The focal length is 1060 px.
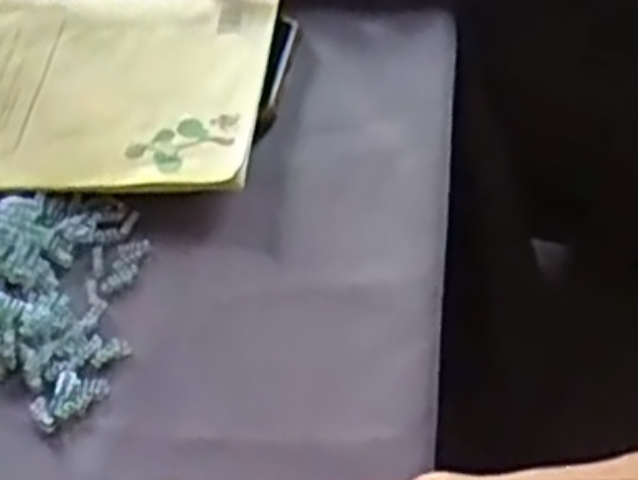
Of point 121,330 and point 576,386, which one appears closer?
point 121,330

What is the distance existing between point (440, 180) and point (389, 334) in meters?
0.09

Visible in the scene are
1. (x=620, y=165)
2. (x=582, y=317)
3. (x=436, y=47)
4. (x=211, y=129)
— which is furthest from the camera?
(x=582, y=317)

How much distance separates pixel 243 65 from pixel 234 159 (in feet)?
0.21

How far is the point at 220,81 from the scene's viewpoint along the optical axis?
1.640 ft

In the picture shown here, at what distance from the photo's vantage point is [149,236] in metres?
0.46

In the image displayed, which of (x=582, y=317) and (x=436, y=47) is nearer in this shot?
(x=436, y=47)

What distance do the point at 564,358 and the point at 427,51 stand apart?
0.42 meters

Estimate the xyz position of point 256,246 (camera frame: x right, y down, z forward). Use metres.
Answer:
(-0.026, 0.003, 0.451)

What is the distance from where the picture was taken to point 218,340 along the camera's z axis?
42.3cm

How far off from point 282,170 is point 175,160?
0.05m

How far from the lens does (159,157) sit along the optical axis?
0.48 metres

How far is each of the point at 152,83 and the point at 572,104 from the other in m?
0.26

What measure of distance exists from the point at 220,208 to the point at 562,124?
0.903 feet

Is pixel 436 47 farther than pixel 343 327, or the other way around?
pixel 436 47

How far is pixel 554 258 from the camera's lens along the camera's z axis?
786mm

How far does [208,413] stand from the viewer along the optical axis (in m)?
0.40

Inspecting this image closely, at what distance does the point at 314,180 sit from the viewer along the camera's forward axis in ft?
1.56

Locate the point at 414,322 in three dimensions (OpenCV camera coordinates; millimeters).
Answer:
(37, 32, 413)

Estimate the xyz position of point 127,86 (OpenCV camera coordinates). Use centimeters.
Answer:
(-9.1, -7.3, 51.0)

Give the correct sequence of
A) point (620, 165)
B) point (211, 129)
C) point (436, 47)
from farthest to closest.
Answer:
point (620, 165) > point (436, 47) > point (211, 129)

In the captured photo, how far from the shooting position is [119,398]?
0.41 m

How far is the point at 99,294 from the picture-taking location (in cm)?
44.2
